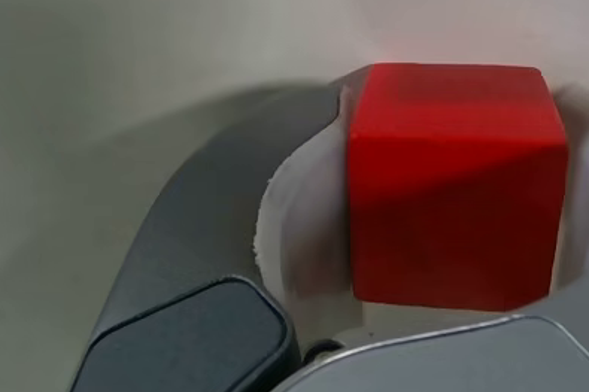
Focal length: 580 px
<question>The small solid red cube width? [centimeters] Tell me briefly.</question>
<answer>The true width of the small solid red cube is 3.9 cm.</answer>
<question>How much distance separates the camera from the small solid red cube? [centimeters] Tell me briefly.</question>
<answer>Along the camera's viewing axis, the small solid red cube is 10.3 cm out.</answer>
